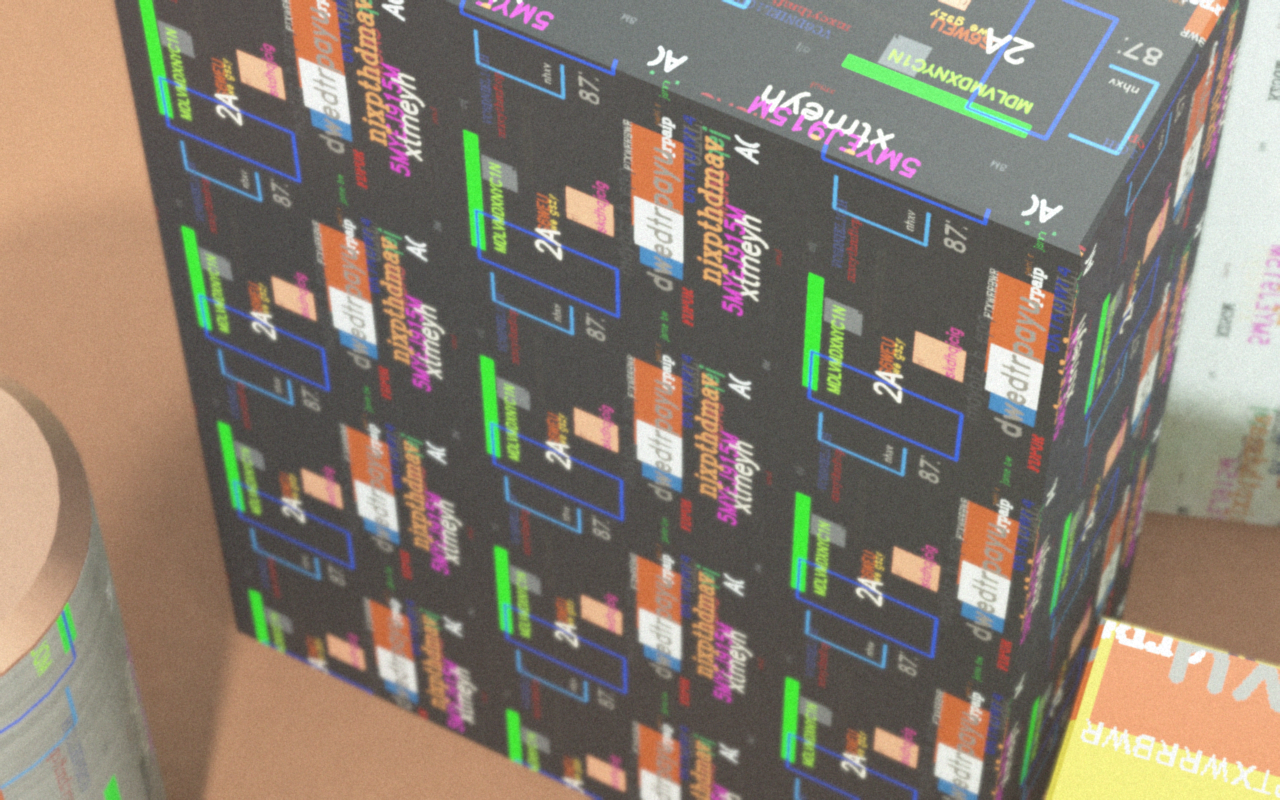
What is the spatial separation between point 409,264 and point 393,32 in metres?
0.052

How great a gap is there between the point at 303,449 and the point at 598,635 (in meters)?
0.057

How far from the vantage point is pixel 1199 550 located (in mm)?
637

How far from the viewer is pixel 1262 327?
0.591 m

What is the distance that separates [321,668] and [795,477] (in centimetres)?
15.5

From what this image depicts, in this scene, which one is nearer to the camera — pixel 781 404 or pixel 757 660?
pixel 781 404

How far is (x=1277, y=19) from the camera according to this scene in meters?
0.528

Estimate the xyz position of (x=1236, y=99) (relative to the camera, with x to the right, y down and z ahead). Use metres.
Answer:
(0.094, -0.047, 0.544)

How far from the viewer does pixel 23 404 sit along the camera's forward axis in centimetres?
50.9

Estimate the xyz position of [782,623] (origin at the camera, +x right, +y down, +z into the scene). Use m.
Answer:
(0.022, 0.034, 0.528)

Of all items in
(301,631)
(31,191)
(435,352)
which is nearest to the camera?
(435,352)

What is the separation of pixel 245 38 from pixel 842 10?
8.7cm

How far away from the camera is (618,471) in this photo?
0.517 meters

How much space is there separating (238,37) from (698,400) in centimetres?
8.2

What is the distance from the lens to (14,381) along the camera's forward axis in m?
0.515

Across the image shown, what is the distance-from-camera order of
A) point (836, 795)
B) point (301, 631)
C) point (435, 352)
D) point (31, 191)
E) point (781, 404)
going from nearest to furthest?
point (781, 404)
point (435, 352)
point (836, 795)
point (301, 631)
point (31, 191)

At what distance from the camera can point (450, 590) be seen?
0.574 meters

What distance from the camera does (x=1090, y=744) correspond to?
17.08 inches

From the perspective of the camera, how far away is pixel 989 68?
44.0cm

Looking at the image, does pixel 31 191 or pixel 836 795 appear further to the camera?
pixel 31 191

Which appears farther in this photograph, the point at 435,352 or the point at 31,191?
the point at 31,191

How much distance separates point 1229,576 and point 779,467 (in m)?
0.166

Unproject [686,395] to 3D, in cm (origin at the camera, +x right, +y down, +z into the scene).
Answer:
(0.7, -0.1, 49.2)
